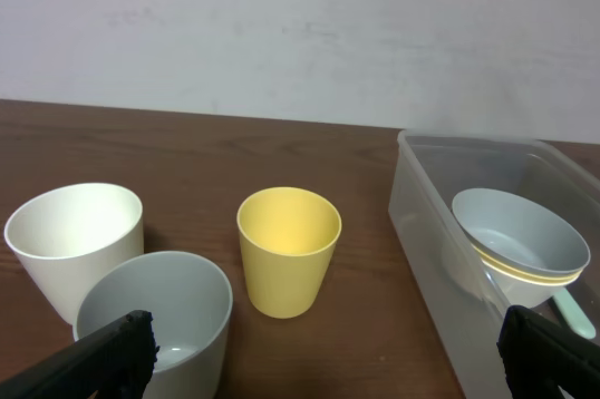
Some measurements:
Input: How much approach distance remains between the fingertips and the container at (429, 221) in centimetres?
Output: 18.7 cm
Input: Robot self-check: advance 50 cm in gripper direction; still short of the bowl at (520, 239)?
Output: no
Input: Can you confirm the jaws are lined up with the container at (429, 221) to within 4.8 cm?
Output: no
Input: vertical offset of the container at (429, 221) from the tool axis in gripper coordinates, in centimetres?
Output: 7.4 cm down
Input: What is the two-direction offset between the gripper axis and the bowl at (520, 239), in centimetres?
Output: 20.3 cm to the right, 12.5 cm down
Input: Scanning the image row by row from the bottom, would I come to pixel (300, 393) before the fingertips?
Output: yes
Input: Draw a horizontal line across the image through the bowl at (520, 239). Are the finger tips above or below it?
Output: below
